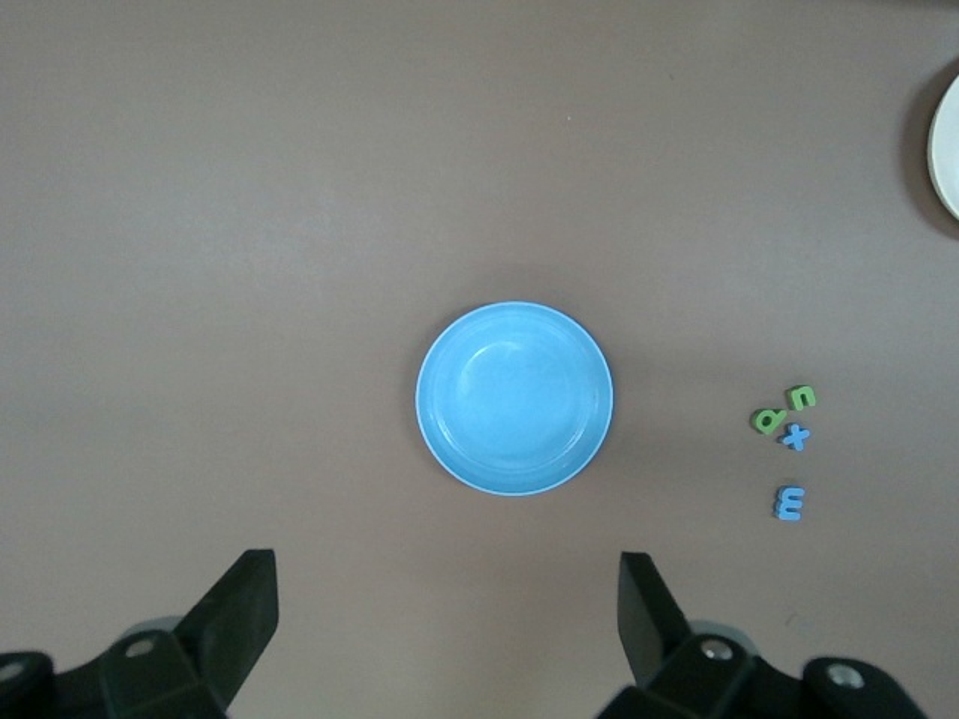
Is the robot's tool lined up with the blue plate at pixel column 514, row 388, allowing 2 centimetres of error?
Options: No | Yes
No
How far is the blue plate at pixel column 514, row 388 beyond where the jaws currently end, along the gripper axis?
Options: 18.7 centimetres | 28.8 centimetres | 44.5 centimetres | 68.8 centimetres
44.5 centimetres
